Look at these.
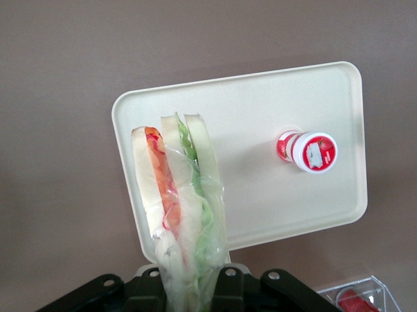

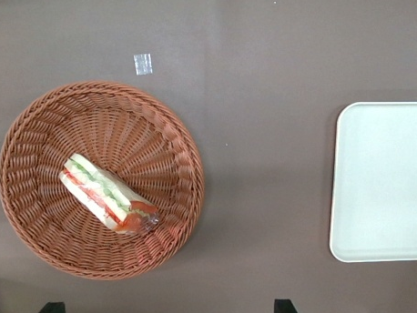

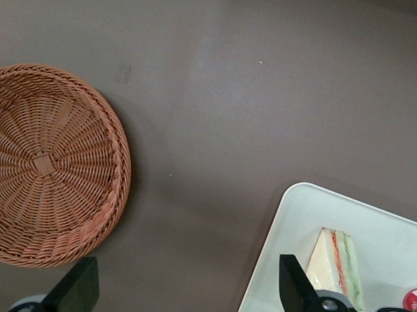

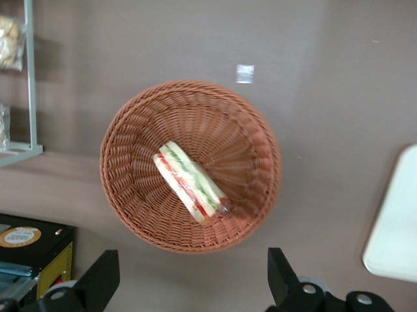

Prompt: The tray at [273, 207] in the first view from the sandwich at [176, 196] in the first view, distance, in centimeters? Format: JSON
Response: {"result_cm": 31.0}

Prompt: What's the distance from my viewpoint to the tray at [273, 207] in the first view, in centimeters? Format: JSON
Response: {"result_cm": 41.3}

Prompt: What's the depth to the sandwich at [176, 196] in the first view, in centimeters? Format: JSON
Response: {"result_cm": 13.4}

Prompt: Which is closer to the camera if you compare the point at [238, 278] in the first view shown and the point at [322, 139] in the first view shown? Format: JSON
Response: {"result": "point at [238, 278] in the first view shown"}

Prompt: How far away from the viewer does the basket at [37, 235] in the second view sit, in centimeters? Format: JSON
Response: {"result_cm": 51.6}

